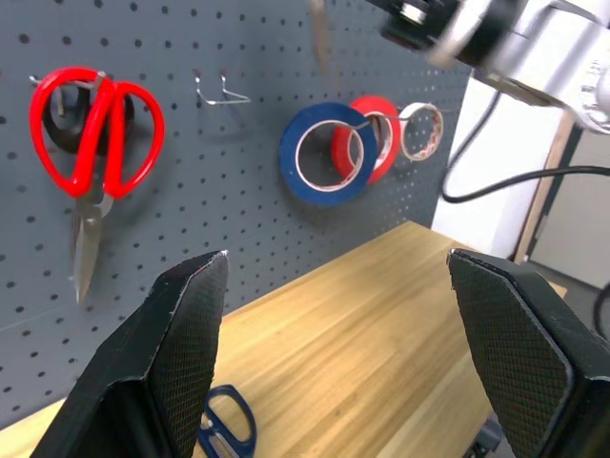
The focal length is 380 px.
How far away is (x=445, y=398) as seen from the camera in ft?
1.236

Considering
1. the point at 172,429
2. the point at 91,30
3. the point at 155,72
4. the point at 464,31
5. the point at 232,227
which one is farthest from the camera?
the point at 232,227

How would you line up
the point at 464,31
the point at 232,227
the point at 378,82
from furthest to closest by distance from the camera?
the point at 378,82 → the point at 232,227 → the point at 464,31

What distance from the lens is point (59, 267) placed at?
314 millimetres

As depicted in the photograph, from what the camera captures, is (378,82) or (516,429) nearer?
(516,429)

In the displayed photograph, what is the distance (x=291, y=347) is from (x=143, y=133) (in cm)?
26.8

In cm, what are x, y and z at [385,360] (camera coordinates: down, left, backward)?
(14.4, -9.1, -41.5)

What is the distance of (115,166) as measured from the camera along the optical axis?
0.264m

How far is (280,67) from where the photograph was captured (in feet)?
1.282

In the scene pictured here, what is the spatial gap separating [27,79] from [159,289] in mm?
254

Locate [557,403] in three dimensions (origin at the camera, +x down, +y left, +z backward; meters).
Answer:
(0.029, -0.042, -0.061)

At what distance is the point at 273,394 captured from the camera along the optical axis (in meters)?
0.369

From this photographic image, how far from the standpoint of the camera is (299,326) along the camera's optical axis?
45.2cm

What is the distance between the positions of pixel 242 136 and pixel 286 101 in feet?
0.218

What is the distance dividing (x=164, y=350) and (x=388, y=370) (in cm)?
38.1

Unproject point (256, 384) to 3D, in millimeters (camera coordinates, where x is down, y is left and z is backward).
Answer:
(155, 47, -379)

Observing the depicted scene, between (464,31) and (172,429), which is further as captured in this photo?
(464,31)

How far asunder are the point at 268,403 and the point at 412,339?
0.616 ft

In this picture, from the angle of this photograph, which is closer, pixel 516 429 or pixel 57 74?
pixel 516 429

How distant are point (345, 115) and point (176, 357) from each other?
377mm

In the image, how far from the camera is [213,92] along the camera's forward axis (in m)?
0.347

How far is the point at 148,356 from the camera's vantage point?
61mm

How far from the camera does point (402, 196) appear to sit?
699mm
